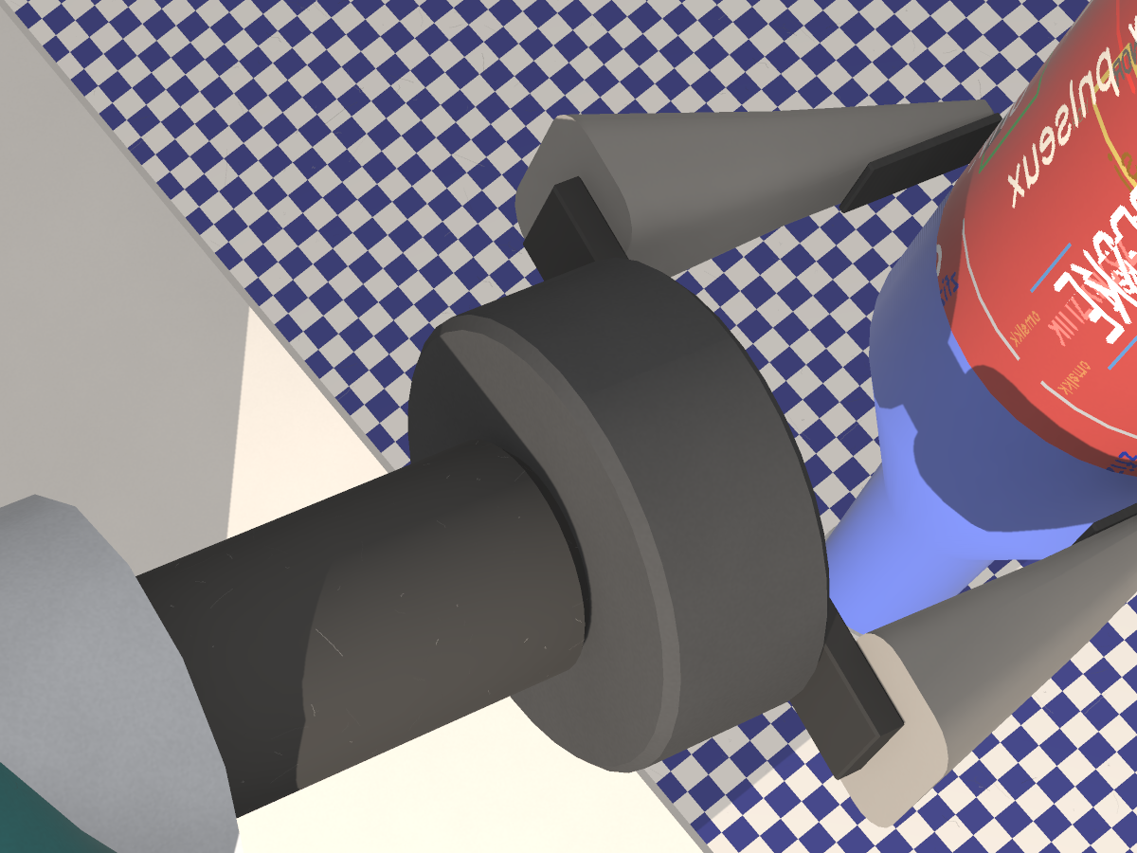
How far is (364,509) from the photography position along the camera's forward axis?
574 millimetres

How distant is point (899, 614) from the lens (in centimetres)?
75.2

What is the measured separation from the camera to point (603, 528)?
1.877ft

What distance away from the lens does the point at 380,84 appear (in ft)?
5.85

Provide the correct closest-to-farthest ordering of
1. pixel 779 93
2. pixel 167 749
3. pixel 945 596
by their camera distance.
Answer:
1. pixel 167 749
2. pixel 945 596
3. pixel 779 93

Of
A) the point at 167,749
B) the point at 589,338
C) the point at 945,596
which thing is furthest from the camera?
the point at 945,596

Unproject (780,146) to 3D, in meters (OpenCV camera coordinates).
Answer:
(0.038, -0.050, 0.635)

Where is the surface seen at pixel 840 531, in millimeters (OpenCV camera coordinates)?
(58, 22, 754)

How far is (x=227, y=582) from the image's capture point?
1.837 feet

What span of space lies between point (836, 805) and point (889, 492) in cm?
93.8

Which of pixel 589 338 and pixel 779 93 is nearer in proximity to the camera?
pixel 589 338

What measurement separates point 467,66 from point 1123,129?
1.22 metres

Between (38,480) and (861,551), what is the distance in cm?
24.8

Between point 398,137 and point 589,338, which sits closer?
point 589,338

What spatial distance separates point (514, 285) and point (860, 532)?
1006mm

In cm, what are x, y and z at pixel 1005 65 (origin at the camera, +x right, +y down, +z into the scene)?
(21.5, -17.8, 174.2)

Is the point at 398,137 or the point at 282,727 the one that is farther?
the point at 398,137

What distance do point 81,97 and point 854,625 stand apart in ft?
0.93

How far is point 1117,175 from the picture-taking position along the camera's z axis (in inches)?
22.90

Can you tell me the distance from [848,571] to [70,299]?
253mm

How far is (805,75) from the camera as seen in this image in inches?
69.07

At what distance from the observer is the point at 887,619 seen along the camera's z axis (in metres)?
0.76

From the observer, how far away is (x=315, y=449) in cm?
88.7
